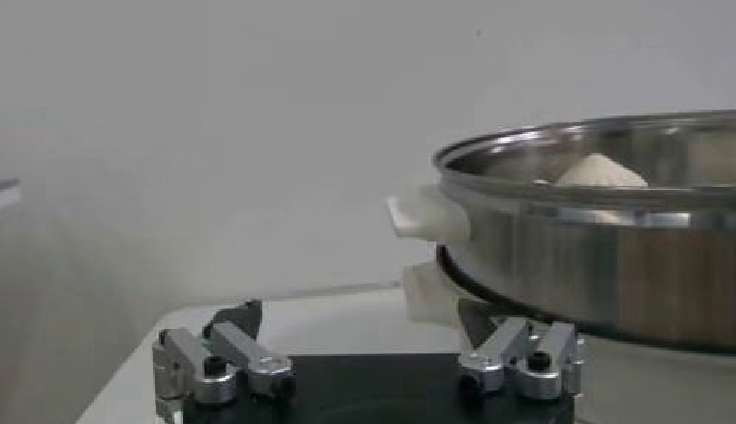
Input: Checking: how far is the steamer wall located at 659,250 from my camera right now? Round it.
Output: 22cm
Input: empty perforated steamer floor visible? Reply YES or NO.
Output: NO
